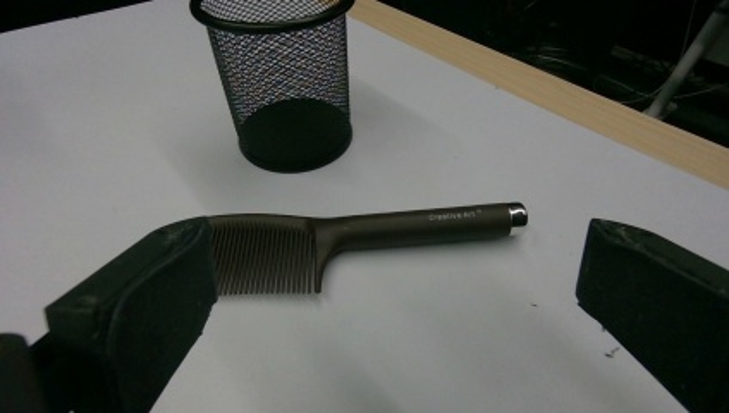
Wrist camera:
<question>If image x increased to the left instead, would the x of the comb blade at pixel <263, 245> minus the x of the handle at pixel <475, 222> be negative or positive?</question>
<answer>positive</answer>
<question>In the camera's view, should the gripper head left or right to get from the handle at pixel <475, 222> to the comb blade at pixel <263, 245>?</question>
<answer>left</answer>
